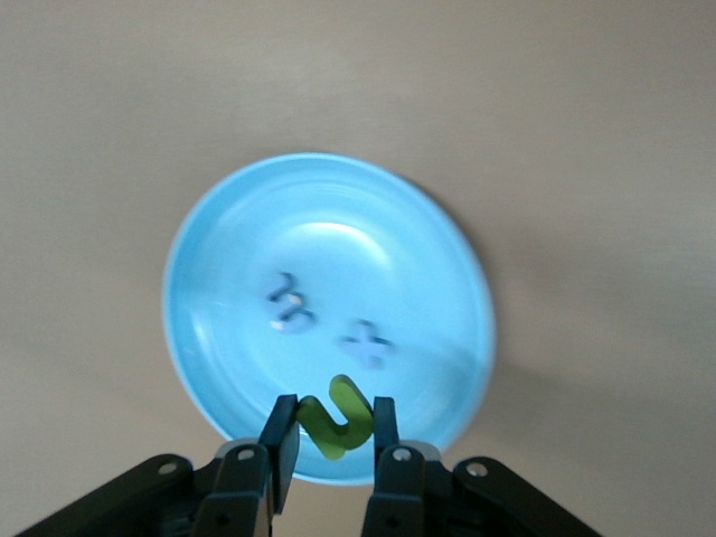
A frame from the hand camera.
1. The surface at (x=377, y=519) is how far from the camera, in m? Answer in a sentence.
The depth of the surface at (x=377, y=519) is 0.085 meters.
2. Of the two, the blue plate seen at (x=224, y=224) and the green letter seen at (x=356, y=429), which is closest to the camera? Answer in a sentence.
In the depth comparison of the blue plate seen at (x=224, y=224) and the green letter seen at (x=356, y=429), the closer one is the green letter.
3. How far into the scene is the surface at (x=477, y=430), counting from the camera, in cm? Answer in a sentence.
Relative to the camera, the surface at (x=477, y=430) sits at a depth of 26.3 centimeters.
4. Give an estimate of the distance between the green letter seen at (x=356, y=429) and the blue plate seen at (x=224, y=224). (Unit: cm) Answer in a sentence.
The actual distance between the green letter seen at (x=356, y=429) and the blue plate seen at (x=224, y=224) is close to 16.4 centimeters.
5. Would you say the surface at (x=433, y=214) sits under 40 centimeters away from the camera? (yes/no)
yes
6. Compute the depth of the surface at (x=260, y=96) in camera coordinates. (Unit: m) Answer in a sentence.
Measured from the camera, the surface at (x=260, y=96) is 0.259 meters away.
